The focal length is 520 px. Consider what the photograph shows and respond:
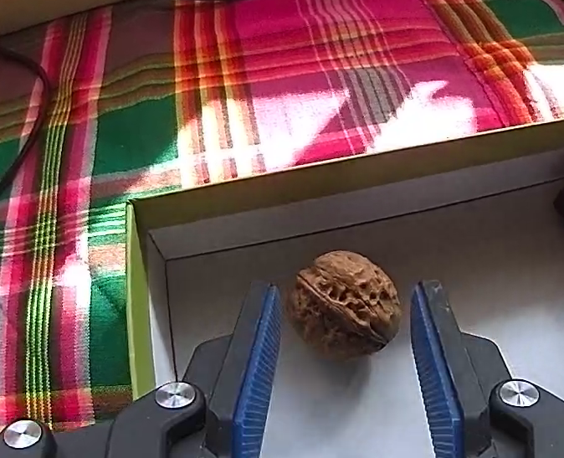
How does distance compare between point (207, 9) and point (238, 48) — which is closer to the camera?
point (238, 48)

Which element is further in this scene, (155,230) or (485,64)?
(485,64)

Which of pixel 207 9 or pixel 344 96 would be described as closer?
pixel 344 96

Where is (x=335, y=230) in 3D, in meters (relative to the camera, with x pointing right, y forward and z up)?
(0.017, 0.163, -0.001)

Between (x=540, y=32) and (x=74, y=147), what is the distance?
0.222 metres

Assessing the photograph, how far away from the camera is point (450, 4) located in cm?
23.1

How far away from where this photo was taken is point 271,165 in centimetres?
18.2

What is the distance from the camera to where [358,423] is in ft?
0.443

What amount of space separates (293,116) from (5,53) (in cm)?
16.7

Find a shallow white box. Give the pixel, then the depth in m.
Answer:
(428, 182), 0.151 m

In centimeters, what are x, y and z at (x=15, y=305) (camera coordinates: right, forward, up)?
(-9.3, 16.3, -2.9)

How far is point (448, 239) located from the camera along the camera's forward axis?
0.524ft

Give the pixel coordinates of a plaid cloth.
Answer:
[344, 32]

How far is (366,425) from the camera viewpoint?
0.134 meters

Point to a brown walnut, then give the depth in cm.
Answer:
(344, 304), 12.8 cm

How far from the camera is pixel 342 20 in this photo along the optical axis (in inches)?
8.71

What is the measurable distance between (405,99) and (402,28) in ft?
0.152

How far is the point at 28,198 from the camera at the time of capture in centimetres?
18.7

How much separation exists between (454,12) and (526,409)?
211 mm

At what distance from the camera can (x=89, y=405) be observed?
14.4cm
